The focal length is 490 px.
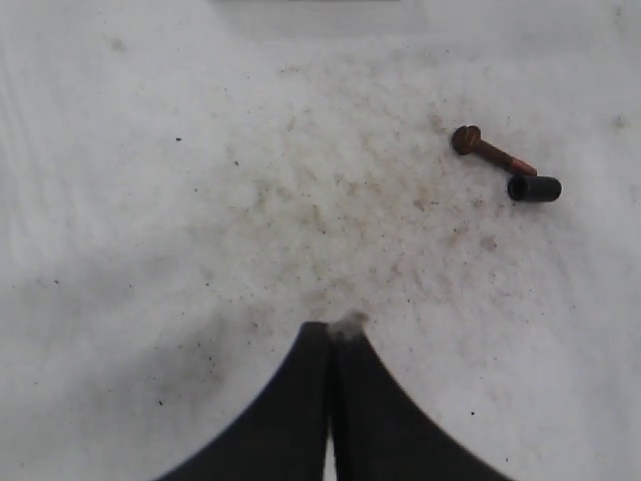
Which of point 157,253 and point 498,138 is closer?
point 157,253

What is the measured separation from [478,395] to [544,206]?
15.2 centimetres

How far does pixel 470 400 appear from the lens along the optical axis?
0.275 meters

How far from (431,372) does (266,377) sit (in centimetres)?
9.5

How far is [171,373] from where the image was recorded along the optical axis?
0.686 feet

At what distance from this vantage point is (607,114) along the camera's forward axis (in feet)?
1.424

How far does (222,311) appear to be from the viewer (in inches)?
8.94

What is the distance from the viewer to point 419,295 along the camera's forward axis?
0.282 metres

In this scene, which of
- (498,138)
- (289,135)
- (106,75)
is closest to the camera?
(106,75)

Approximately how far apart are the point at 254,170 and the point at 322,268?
0.062 m

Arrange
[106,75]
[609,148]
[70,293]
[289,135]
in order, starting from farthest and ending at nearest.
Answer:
[609,148], [289,135], [106,75], [70,293]

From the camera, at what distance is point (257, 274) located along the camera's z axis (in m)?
0.240

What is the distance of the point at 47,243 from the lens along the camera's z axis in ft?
0.665

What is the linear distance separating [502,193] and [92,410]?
0.275 m

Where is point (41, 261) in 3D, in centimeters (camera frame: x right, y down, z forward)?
(-11.2, 1.7, 20.0)

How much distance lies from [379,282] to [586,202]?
0.208 meters

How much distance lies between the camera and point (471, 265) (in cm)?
30.7

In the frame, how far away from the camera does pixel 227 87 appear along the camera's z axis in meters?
0.265

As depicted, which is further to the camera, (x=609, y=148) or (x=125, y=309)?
(x=609, y=148)

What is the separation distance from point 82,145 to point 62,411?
110 millimetres

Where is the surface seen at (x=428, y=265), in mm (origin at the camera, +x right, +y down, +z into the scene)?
(63, 27, 292)

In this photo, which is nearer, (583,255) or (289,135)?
(289,135)

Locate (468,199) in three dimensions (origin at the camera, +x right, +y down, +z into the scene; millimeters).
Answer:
(96, -13, 324)
